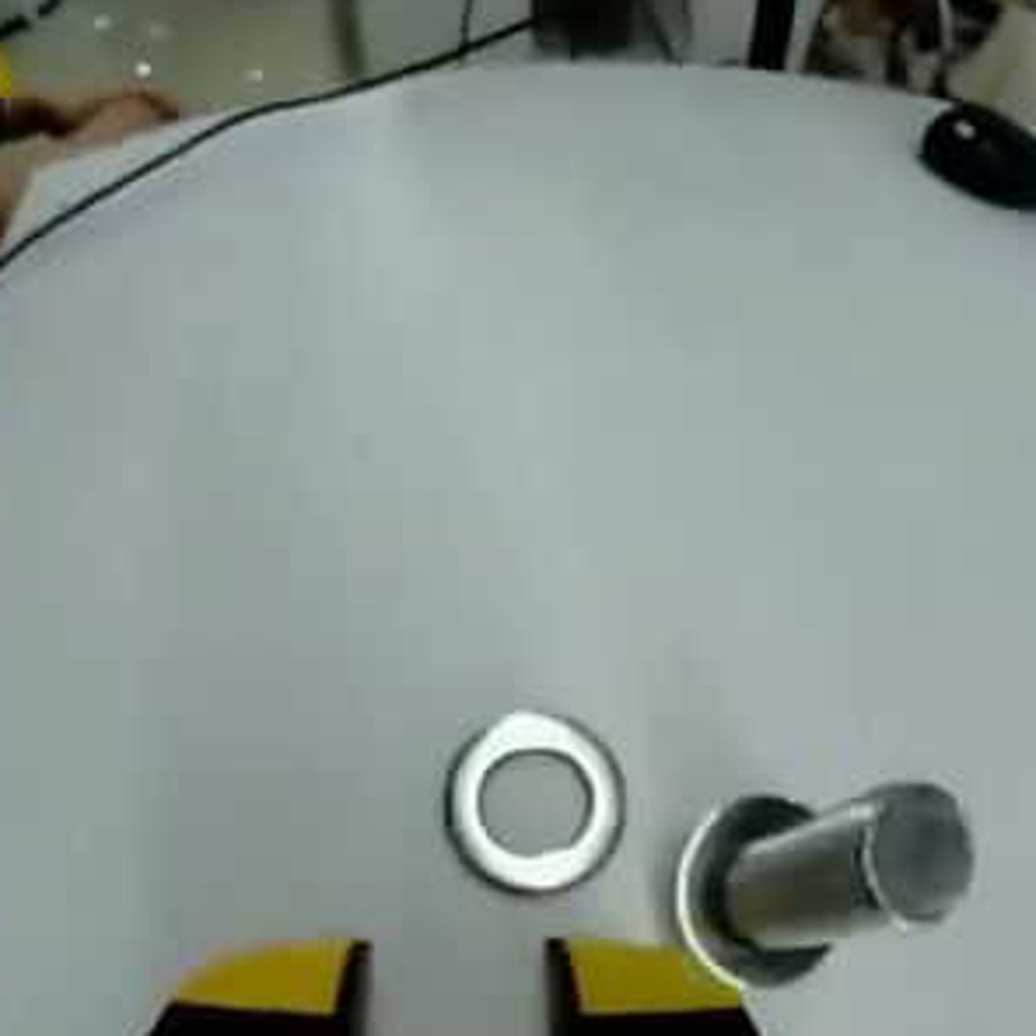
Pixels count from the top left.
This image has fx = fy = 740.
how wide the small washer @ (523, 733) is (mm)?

around 34 mm

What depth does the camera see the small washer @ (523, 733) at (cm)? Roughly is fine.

around 15 cm

